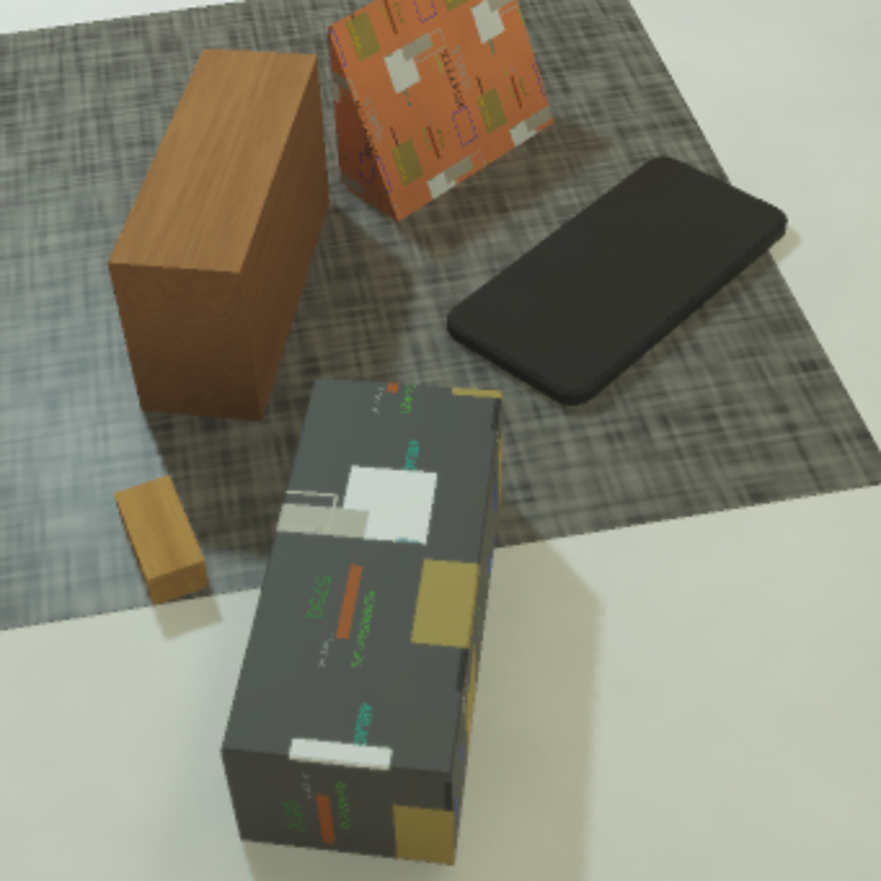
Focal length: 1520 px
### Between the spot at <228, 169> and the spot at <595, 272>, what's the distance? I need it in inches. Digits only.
6

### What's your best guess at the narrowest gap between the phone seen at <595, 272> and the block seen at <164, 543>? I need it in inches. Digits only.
5

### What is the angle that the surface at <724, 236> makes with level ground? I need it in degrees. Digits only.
0

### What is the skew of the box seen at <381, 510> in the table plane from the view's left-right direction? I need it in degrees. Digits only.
83

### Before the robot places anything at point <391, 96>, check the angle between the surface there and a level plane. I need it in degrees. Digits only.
65

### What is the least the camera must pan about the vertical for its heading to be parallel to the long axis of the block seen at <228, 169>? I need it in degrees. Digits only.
9

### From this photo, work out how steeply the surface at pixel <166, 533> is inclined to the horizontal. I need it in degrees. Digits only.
0

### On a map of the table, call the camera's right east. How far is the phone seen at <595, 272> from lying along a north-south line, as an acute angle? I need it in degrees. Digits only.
44

